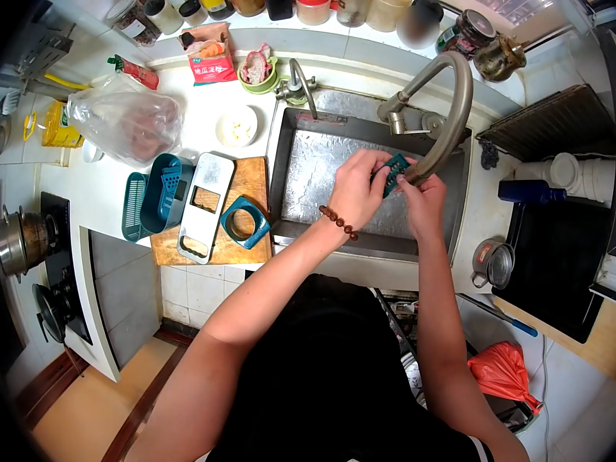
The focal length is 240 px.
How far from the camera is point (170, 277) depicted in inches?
57.97

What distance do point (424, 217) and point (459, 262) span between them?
422 mm

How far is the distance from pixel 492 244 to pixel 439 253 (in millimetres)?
412

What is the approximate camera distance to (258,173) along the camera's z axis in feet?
1.883

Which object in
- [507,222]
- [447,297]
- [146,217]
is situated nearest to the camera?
[447,297]

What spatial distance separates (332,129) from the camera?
0.733 m

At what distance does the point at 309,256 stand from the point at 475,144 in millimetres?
635

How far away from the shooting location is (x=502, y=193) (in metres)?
0.579

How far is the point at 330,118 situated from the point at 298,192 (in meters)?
0.291

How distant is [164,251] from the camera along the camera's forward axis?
0.619 m

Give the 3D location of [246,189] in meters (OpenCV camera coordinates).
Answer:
(-0.157, -0.105, 0.580)

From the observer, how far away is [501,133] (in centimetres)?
47.5

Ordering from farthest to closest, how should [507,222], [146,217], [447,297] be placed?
[507,222]
[146,217]
[447,297]

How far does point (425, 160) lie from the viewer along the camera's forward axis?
25.2 cm

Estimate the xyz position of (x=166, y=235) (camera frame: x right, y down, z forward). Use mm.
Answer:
(-416, 16, 603)

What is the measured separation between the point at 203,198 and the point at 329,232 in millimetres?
415

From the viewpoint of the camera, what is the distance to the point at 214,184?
564 mm

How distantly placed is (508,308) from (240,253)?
0.871m

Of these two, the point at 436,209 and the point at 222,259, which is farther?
the point at 222,259

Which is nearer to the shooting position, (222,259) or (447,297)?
(447,297)

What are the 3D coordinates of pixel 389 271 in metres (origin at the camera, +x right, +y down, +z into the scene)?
(0.224, 0.112, 0.621)

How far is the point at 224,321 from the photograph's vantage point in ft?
0.920
